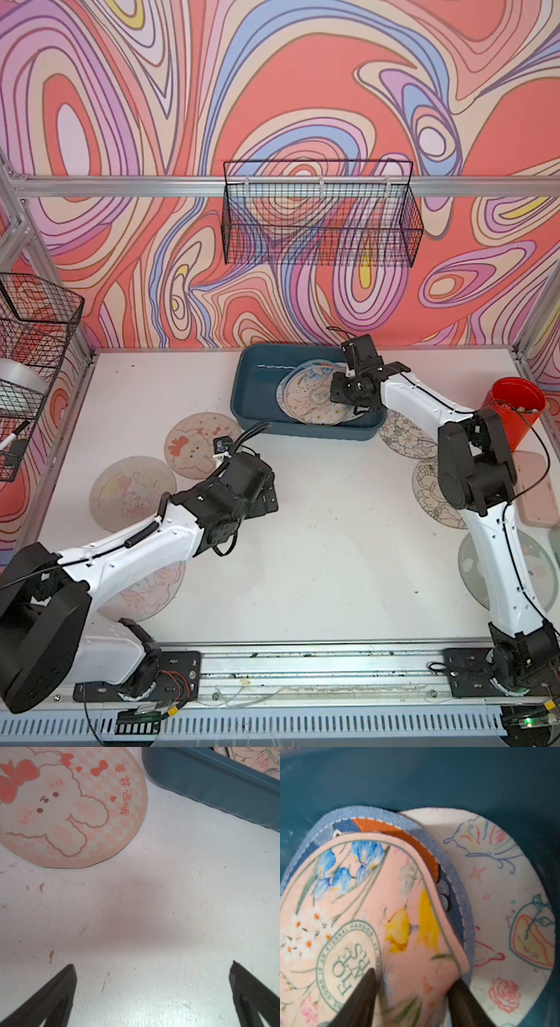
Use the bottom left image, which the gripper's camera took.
* **the rabbit coaster near (x=61, y=805) left or right of hand:** Left
* **Own-frame vertical end effector shift toward the rabbit coaster near (x=61, y=805):** Up
* **TCP approach distance the rabbit coaster near (x=61, y=805):** 13 centimetres
